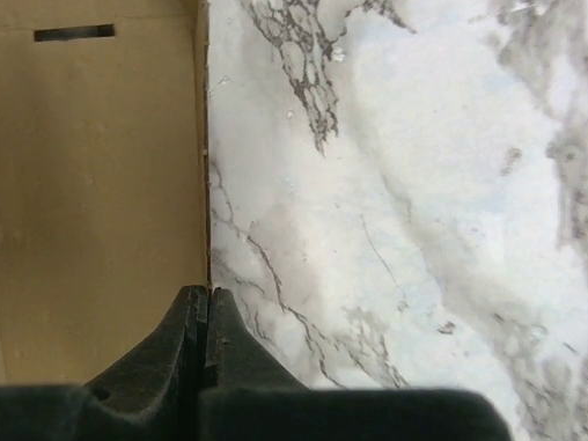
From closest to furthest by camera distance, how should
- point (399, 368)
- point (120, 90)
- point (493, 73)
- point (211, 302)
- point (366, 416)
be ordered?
point (366, 416) → point (211, 302) → point (120, 90) → point (493, 73) → point (399, 368)

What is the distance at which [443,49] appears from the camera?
21.0 centimetres

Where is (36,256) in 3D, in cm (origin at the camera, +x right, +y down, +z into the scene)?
(-10.5, 1.5, 19.3)

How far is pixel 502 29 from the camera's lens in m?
0.214

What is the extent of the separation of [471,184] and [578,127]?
0.051 meters

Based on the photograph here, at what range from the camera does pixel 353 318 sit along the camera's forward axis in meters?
0.229

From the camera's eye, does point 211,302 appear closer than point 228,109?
Yes

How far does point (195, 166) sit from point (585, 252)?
181mm

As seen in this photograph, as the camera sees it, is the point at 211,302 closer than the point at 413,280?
Yes

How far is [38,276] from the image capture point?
0.638ft

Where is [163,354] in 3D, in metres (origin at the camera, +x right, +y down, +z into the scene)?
(-0.024, 0.024, 0.089)

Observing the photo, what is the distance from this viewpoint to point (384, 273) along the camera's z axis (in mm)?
227

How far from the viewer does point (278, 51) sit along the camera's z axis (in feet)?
0.645

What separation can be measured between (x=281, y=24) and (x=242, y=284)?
0.106 meters

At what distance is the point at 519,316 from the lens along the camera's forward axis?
9.71 inches

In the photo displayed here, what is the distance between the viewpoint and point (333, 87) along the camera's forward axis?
0.671 ft

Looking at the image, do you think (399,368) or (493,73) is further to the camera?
(399,368)

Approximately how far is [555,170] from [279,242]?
0.406ft

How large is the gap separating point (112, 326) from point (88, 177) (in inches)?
2.51

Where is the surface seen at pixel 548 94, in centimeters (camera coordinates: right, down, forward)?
(10.4, -5.2, 22.4)

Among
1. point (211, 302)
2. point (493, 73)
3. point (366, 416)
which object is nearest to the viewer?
point (366, 416)

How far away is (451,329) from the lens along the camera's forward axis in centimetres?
24.1

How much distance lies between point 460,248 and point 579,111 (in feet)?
0.245
